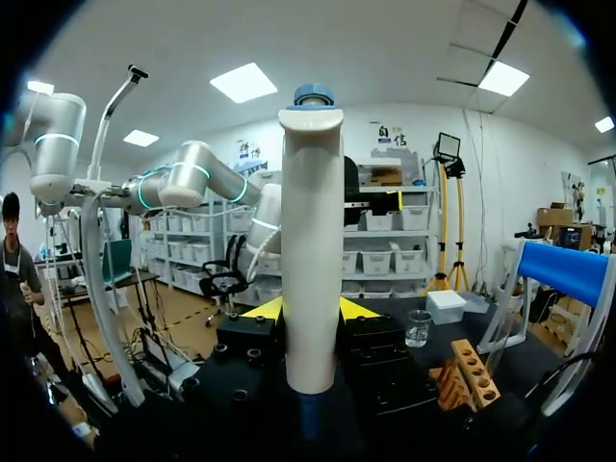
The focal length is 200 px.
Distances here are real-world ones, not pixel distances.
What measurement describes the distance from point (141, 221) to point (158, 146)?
1.577 meters

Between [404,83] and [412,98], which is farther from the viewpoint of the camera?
[412,98]

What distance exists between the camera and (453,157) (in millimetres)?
1486

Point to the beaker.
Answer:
(417, 326)

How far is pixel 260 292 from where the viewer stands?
6.884ft

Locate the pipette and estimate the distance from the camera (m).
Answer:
[313, 259], 0.075 m

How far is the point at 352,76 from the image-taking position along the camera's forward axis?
1.782m

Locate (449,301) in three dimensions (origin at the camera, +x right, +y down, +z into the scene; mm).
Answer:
(420, 235, 482)

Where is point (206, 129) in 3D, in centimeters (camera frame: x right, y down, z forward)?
(-180.5, -162.8, 286.7)

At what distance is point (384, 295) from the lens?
1.877m

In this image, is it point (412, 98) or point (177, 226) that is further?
point (177, 226)

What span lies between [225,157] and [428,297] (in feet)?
10.529

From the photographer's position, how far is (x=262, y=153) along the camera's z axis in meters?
2.721

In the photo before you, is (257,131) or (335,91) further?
(257,131)

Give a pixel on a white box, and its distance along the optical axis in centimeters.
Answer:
[445,306], 46.5 centimeters

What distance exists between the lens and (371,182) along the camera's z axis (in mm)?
1988

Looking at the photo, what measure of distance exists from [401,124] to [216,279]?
9.180 feet

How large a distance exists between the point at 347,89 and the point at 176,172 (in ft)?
7.709

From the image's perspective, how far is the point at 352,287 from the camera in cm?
212.2

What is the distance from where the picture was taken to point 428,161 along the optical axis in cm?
192.1
